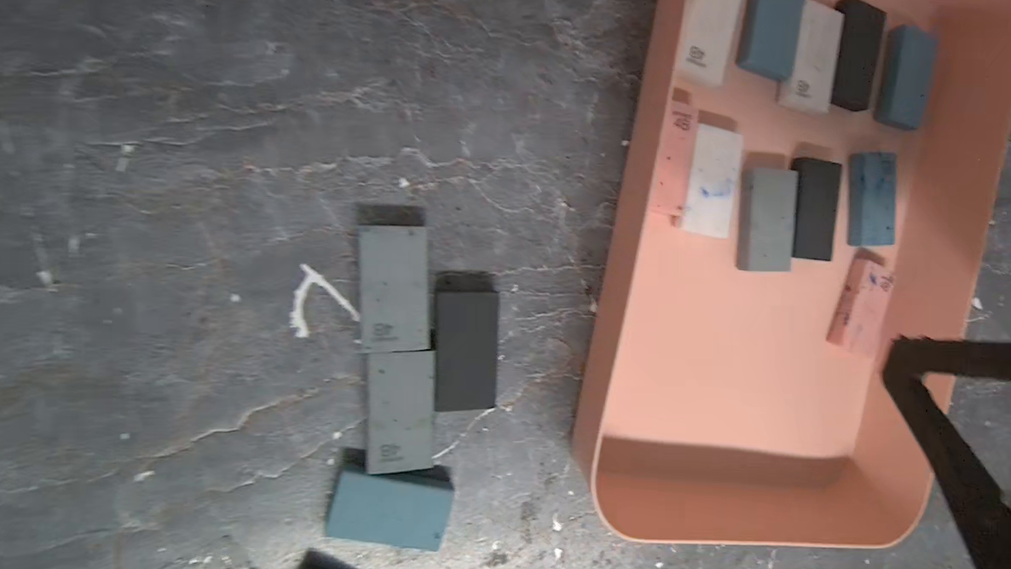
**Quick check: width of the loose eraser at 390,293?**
1.0 inches.

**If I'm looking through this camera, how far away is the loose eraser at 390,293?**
8.3 inches.

